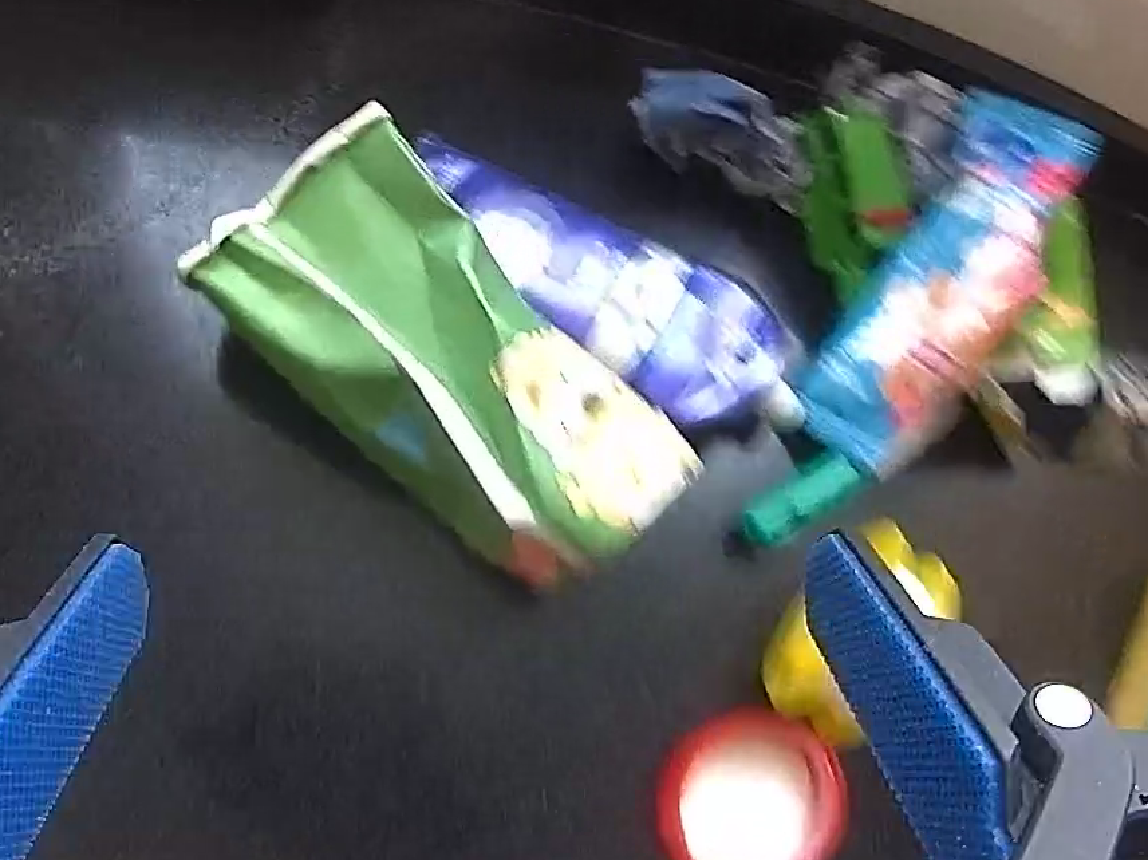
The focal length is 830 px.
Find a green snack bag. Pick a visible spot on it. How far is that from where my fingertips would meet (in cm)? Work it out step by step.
Where the fingertips would meet: pixel (463, 530), depth ≈ 13.1 cm
Green snack bag: pixel (355, 276), depth ≈ 20.7 cm
Ahead = object depth - fingertip depth = 20.7 - 13.1 = 7.6 cm
Right of the fingertips ≈ -2.7 cm
Down from the fingertips ≈ -4.5 cm
Total distance = √(ahead² + right² + down²) = √(7.6² + (-2.7)² + (-4.5)²) = 9.2 cm
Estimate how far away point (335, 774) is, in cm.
18.7
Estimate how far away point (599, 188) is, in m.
0.28
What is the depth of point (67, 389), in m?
0.23
